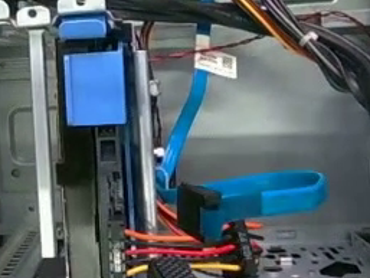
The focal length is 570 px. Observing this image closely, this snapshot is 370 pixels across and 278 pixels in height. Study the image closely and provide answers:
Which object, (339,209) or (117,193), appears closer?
(117,193)

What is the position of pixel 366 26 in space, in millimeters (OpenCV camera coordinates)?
(106, -68, 359)

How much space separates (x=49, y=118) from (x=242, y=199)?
0.08m

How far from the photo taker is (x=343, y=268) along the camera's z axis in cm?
33.7

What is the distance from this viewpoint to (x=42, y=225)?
0.21 m

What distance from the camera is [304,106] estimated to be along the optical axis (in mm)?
376

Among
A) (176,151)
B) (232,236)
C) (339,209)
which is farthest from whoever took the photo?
(339,209)

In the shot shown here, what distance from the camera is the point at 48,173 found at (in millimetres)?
211

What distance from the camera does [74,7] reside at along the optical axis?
20.0cm

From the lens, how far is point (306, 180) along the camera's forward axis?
0.762 feet

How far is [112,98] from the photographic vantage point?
0.21 m

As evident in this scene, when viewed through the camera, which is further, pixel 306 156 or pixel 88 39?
pixel 306 156

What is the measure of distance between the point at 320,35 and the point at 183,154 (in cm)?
11.9

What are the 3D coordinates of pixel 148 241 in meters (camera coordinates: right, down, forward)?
(-0.014, 0.037, 0.215)

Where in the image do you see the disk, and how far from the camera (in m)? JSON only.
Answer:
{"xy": [94, 189], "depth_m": 0.215}

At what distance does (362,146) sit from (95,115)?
0.730 feet

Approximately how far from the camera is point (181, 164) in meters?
0.37

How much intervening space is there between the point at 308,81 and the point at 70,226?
0.21 metres
